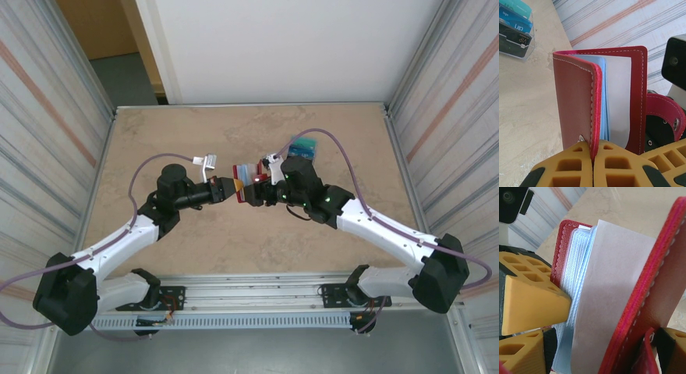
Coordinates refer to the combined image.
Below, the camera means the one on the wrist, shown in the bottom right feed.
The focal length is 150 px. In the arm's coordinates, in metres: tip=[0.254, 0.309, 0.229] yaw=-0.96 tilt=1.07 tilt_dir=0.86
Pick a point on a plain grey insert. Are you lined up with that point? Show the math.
Plain grey insert: at (610, 284)
Spot straight below the gripper: (606, 334)
Gap right in the picture ≈ 0.010 m
Gap up in the picture ≈ 0.025 m
Picture right, in the arm's axes = (cos(yaw), sin(yaw)) = (cos(-0.96), sin(-0.96)) = (0.574, -0.819)
Picture up, in the arm's axes = (-sin(yaw), cos(yaw)) = (0.819, 0.574)
Move = gap right × picture right + gap up × picture up = 0.010 × (0.574, -0.819) + 0.025 × (0.819, 0.574) = (0.026, 0.006) m
Target = tip + move = (0.254, 0.309) + (0.026, 0.006) = (0.280, 0.315) m
Distance to move = √(0.026² + 0.006²) = 0.027 m
Lined up (within 0.02 m)? 0.027 ≥ 0.02, so no
